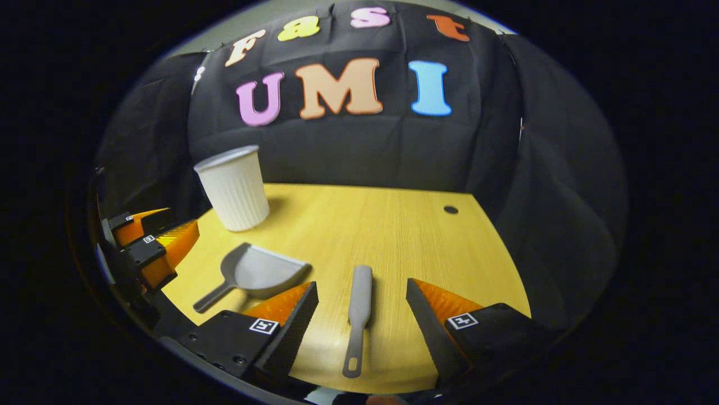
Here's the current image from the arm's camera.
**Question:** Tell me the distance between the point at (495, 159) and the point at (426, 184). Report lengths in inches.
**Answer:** 12.6 inches

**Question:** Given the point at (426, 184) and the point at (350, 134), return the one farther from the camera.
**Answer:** The point at (426, 184)

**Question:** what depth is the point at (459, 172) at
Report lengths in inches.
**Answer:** 22.8 inches

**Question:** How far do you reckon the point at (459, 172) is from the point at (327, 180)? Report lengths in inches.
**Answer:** 19.2 inches

